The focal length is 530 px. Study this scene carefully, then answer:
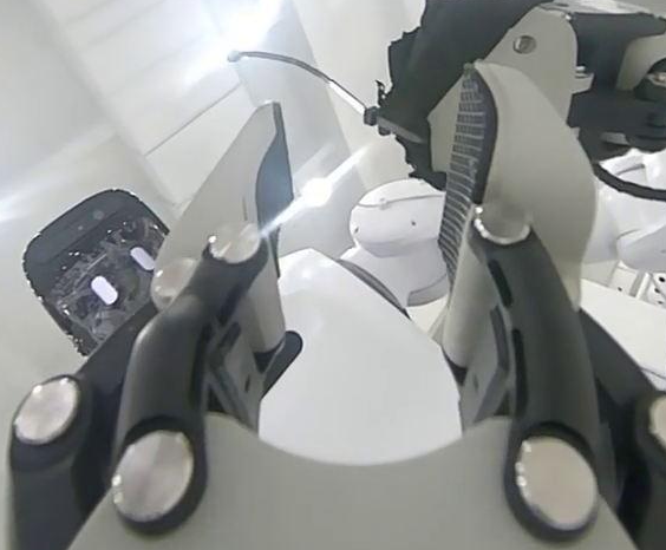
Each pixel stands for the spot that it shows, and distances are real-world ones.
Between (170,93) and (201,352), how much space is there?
4.29 meters

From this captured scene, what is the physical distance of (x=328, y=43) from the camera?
462.8cm

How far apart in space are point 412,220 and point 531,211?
50.0cm

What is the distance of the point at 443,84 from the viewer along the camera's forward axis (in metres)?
0.13

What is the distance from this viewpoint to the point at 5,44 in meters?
3.21

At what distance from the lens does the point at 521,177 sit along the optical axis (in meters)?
0.09

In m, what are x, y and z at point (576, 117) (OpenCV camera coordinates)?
(0.071, -0.045, 0.143)

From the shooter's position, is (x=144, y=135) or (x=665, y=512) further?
(x=144, y=135)

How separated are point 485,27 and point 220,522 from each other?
0.12 metres

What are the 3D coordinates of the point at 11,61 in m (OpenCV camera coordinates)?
(-2.116, -1.390, 3.285)

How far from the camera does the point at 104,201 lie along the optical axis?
0.67 meters

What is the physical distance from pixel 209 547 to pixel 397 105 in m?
0.10

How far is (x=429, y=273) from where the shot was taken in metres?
0.60

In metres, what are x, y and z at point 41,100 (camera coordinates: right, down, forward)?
(-1.999, -1.197, 3.508)

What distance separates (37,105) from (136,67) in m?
0.69

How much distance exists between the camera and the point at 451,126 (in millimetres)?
136

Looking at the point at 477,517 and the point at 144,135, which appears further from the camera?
the point at 144,135

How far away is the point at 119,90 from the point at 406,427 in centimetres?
390.8

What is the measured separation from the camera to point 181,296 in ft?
0.28

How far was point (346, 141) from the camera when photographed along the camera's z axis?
510.6cm

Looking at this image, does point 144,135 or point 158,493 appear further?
point 144,135
